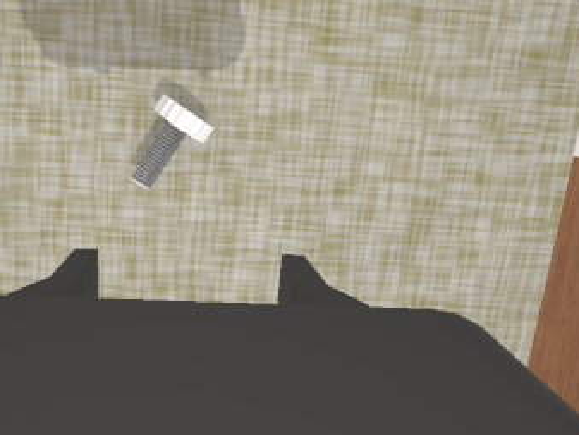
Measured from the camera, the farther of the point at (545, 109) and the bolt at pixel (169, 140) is the point at (545, 109).
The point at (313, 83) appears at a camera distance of 33.8 centimeters.
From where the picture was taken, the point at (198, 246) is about 35.3 centimeters away.
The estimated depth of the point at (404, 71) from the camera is 35.6 centimeters.
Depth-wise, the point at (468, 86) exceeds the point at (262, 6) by 6.7 centimeters.
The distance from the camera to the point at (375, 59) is 34.6 centimeters.
